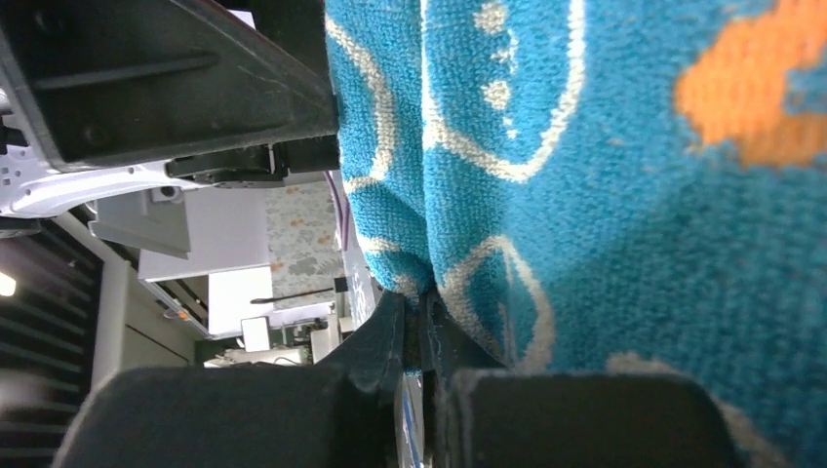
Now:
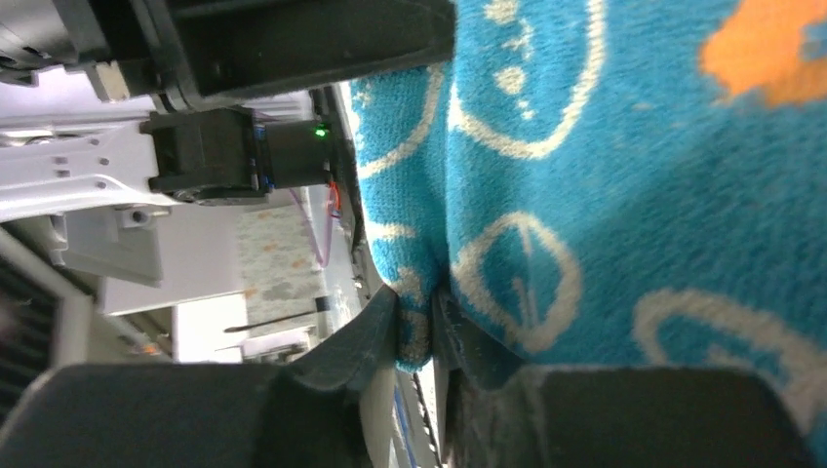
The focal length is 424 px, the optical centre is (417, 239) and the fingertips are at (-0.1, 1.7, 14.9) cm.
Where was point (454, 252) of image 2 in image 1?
[439, 273]
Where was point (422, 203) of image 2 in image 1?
[406, 219]
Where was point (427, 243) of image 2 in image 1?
[414, 257]
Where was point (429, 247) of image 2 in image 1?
[417, 259]
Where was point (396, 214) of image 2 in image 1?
[381, 229]
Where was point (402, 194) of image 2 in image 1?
[385, 209]
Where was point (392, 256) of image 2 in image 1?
[383, 268]
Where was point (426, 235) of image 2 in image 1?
[411, 251]
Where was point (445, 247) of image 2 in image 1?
[430, 265]
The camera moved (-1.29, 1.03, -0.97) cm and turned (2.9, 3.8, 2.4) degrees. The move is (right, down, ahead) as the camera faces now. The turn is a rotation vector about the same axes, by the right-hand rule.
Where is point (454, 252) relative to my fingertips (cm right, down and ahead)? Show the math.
In image 1: (439, 273)
Lens distortion: small
With the camera's turn undone = (439, 273) rotated by (-2.9, -3.8, -2.4) degrees = (413, 294)
Disparity in y = 294 - 252 = 42 px
Pixels from centre = 294 - 239 = 55 px
Depth = (focal length × move down - pixels from centre × move ahead) / disparity = (424 × 1.03 - 55 × (-0.97)) / 42 = (436.72 - (-53.35)) / 42 = 490.07 / 42 = 11.7 cm
Right of the camera = (x - centre x) × depth / focal length = (454 - 417) × 11.7 / 424 = 1.0 cm
Down from the camera = (y - centre y) × depth / focal length = (252 - 239) × 11.7 / 424 = 0.4 cm
From the fingertips = (right, down, depth) - fingertips = (1.0, 0.4, 11.7) - (-0.1, 1.7, 14.9) = (1.1, -1.3, -3.2) cm
Would the fingertips close on that exact spot? no
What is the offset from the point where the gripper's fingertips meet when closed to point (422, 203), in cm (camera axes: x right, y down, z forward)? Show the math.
In image 1: (406, 219)
Lens distortion: small
With the camera's turn undone = (406, 219) rotated by (-2.9, -3.8, -2.4) degrees = (377, 242)
Disparity in x = 377 - 422 = -45 px
Pixels from centre = 377 - 417 = -40 px
Depth = (focal length × move right - pixels from centre × move ahead) / disparity = (424 × (-1.29) - (-40) × (-0.97)) / (-45) = (-546.96 - 38.8) / (-45) = -585.76 / (-45) = 13.0 cm
Right of the camera = (x - centre x) × depth / focal length = (422 - 417) × 13.0 / 424 = 0.2 cm
Down from the camera = (y - centre y) × depth / focal length = (203 - 239) × 13.0 / 424 = -1.1 cm
From the fingertips = (right, down, depth) - fingertips = (0.2, -1.1, 13.0) - (-0.1, 1.7, 14.9) = (0.3, -2.8, -1.9) cm
Would the fingertips close on that exact spot? no
